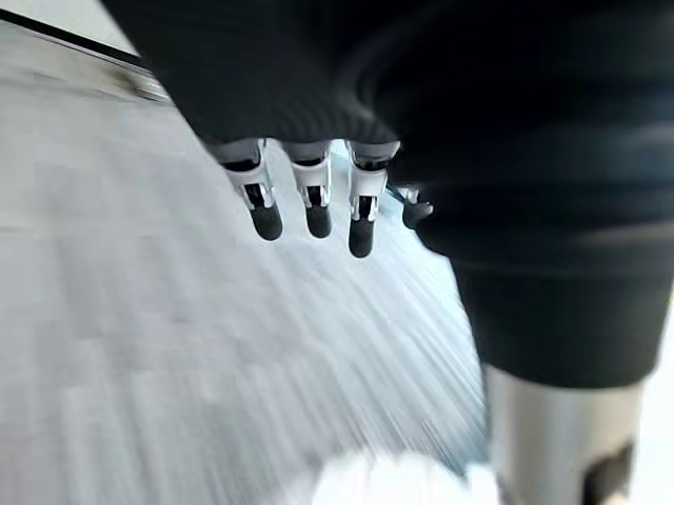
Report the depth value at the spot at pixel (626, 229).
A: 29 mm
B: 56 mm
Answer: B
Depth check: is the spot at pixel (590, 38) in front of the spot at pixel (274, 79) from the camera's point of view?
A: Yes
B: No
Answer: A
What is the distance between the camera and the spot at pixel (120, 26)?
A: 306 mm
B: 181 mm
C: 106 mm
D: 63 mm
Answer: D
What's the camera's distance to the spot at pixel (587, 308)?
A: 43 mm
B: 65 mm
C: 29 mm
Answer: B
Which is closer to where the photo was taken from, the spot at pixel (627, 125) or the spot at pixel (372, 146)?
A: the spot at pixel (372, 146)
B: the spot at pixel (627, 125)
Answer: B
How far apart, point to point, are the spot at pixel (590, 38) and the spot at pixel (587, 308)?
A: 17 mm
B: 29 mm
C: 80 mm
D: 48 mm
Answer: D
